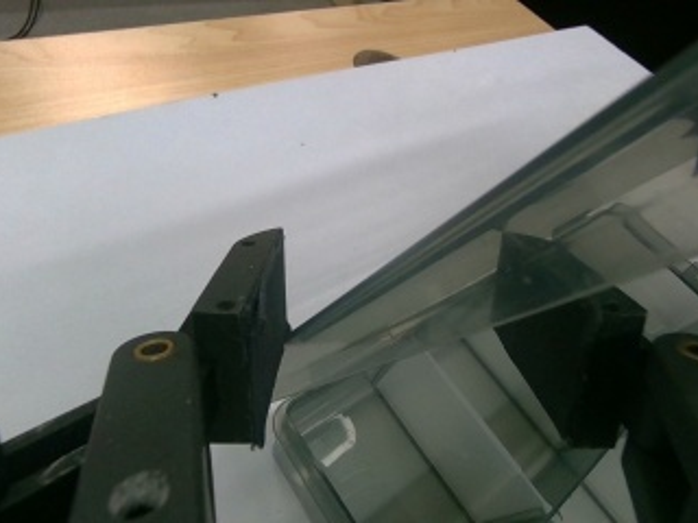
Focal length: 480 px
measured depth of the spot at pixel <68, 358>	16.1 cm
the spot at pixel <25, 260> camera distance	17.7 cm
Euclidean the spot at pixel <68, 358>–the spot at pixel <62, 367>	0.3 cm
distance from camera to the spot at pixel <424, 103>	31.0 cm
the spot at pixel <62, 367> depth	15.9 cm
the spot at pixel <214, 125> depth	24.6 cm
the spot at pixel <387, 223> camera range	23.8 cm
